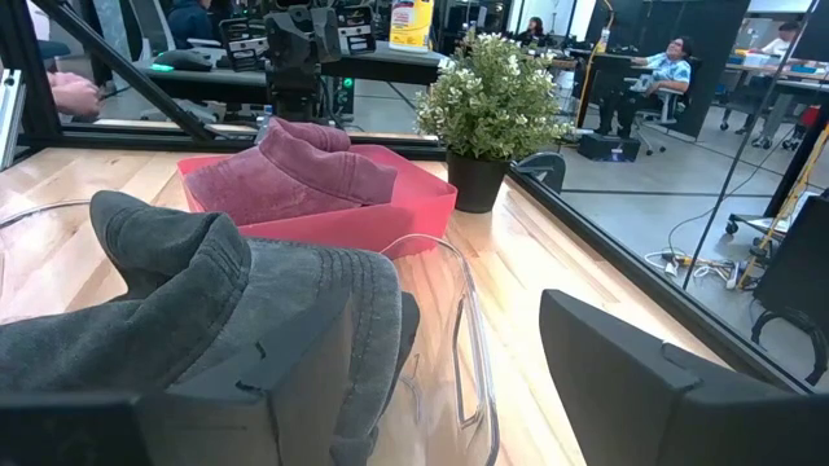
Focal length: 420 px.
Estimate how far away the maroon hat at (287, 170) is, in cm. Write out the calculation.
Actual span ≈ 16.6 cm
Opposite edges: (187, 186), (365, 158)
Span in pixels = √((365 - 187)² + (186 - 158)²) = 180 px
Depth = focal length · actual span / span in pixels = 420 · 16.6 / 180 = 38.7 cm
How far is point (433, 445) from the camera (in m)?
0.26
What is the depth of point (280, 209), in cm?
38.1
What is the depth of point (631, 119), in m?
4.60
